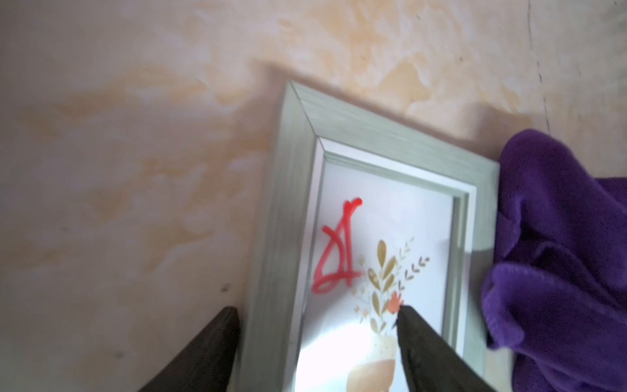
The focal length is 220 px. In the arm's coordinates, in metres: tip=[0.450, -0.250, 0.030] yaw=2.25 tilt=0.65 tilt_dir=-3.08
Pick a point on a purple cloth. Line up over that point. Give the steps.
Purple cloth: pixel (560, 254)
Where the gripper would land: (306, 307)
Offset right in the picture ≈ 0.161 m
Offset up in the picture ≈ 0.015 m
Picture right, in the arm's axes = (cos(yaw), sin(yaw)) = (cos(2.25), sin(2.25)) = (-0.628, 0.778)
Picture up, in the arm's axes = (-sin(yaw), cos(yaw)) = (-0.778, -0.628)
Move = offset right × picture right + offset up × picture up = 0.161 × (-0.628, 0.778) + 0.015 × (-0.778, -0.628) = (-0.113, 0.116) m
Target = tip + move = (0.450, -0.250) + (-0.113, 0.116) = (0.337, -0.134) m
Distance to move = √((-0.113)² + 0.116²) = 0.162 m
Already lined up (within 0.02 m)? 0.162 ≥ 0.02, so no
